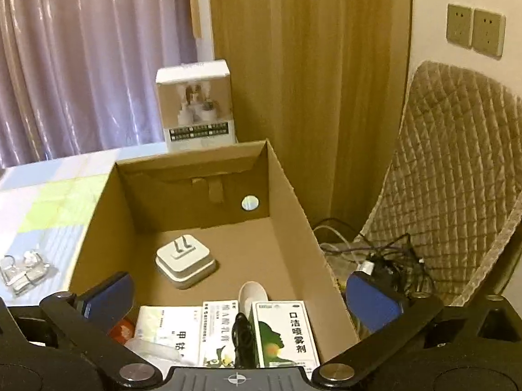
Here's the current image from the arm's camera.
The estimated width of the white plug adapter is 6.6 centimeters.
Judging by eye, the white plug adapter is 41.4 centimeters from the camera.
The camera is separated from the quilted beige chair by 57.5 centimeters.
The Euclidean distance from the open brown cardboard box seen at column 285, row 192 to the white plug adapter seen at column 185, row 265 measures 15.3 centimeters.
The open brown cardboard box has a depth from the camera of 37.8 centimeters.
